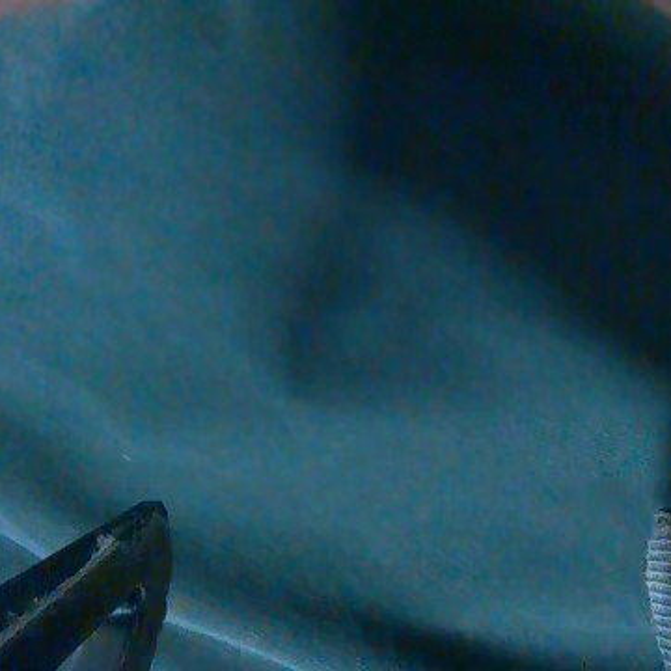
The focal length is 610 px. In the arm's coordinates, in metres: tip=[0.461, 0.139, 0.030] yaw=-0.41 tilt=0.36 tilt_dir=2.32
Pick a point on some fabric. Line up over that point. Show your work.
Fabric: at (388, 429)
Going straight down, the gripper lands at: (457, 467)
Gap right in the image ≈ -0.014 m
Gap up in the image ≈ 0.006 m
Image right, in the arm's axes = (cos(yaw), sin(yaw)) = (cos(-0.41), sin(-0.41)) = (0.917, -0.399)
Image up, in the arm's axes = (-sin(yaw), cos(yaw)) = (0.399, 0.917)
Move = gap right * image right + gap up * image up = -0.014 * (0.917, -0.399) + 0.006 * (0.399, 0.917) = (-0.010, 0.011) m
New position = tip + move = (0.461, 0.139) + (-0.010, 0.011) = (0.451, 0.150) m
Distance to move = sqrt((-0.010)^2 + 0.011^2) = 0.015 m
Already lined up (within 0.02 m)? 0.015 < 0.02, so yes
